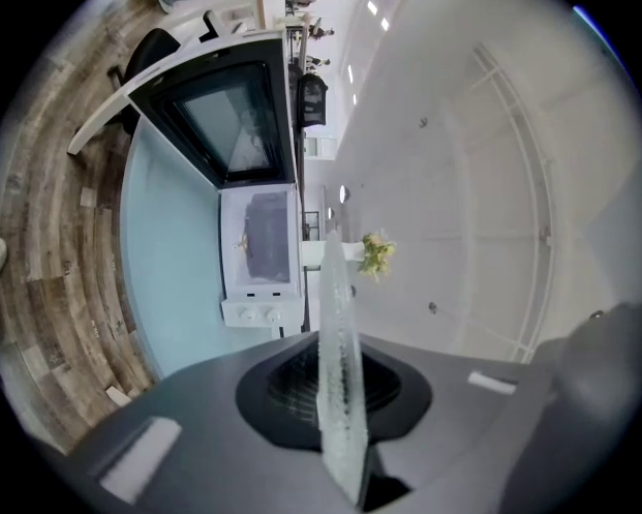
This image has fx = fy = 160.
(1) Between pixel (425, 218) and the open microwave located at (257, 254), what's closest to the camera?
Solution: The open microwave located at (257, 254).
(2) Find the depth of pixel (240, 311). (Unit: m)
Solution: ~0.396m.
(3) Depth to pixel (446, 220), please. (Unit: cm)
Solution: ~217.4cm.
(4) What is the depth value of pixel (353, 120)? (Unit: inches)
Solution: ~120.5in.
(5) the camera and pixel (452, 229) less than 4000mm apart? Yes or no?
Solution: Yes.
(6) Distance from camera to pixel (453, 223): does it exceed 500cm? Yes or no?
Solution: No.
